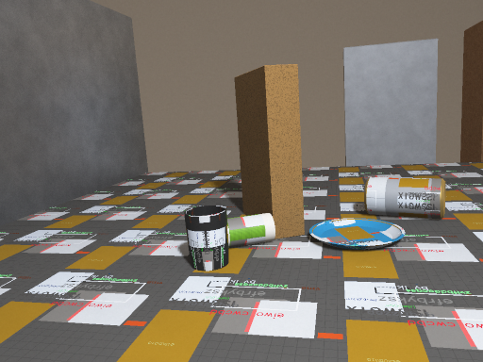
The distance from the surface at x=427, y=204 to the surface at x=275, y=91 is 30 cm.
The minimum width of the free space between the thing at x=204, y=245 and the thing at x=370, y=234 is 13 cm.
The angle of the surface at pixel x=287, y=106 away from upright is 0°.
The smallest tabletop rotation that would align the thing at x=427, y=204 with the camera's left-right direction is 29°.
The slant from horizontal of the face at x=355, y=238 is 1°.
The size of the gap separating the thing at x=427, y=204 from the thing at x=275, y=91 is 13 cm.
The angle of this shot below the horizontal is 10°.
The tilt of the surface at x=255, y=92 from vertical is 0°.
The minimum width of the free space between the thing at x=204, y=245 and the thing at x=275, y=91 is 9 cm.
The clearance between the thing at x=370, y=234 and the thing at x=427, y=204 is 4 cm.
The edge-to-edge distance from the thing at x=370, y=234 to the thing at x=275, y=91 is 1 cm.
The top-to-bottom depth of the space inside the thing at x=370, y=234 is 1 cm.
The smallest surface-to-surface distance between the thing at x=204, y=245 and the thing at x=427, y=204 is 28 cm.
